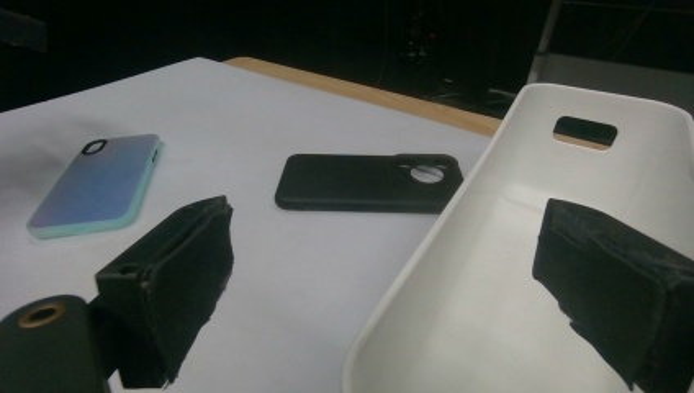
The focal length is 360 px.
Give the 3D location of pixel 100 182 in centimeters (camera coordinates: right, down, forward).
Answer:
(-21.6, -1.2, 31.1)

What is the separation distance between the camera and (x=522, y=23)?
1.684 m

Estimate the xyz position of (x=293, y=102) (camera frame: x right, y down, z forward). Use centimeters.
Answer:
(-6.9, -12.6, 47.5)

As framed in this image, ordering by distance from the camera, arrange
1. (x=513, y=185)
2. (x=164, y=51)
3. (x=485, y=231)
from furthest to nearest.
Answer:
(x=164, y=51), (x=513, y=185), (x=485, y=231)

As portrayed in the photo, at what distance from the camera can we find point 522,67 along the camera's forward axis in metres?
1.821

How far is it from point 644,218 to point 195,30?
1395 mm

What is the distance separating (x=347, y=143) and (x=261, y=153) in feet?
0.304

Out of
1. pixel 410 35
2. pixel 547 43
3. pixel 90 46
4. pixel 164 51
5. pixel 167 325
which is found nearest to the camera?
pixel 167 325

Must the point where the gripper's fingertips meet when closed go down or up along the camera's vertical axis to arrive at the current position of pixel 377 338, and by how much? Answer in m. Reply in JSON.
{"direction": "down", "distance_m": 0.036}

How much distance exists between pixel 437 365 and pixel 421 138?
0.258m

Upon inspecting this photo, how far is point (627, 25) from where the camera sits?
1.460 meters

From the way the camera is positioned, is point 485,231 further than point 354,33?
No

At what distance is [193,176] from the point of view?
13.33 inches

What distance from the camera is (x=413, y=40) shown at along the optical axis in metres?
1.790

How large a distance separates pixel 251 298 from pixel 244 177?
141 millimetres

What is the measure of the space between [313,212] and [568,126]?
72.24 inches

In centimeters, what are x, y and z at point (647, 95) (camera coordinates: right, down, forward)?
(110.6, -36.8, 129.0)

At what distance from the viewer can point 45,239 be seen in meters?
0.272

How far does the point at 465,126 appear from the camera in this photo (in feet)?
1.487

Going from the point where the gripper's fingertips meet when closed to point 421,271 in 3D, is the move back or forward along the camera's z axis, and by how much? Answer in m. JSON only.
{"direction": "forward", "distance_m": 0.022}

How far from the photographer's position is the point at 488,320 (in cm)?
21.1

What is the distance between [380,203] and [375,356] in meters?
0.180

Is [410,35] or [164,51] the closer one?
[164,51]

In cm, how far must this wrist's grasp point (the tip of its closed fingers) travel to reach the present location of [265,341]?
13.1

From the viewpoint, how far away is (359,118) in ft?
1.426

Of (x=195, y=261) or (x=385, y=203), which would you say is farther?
(x=385, y=203)

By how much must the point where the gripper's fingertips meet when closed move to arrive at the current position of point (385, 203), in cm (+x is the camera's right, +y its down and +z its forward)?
(2.4, -0.2, 17.8)
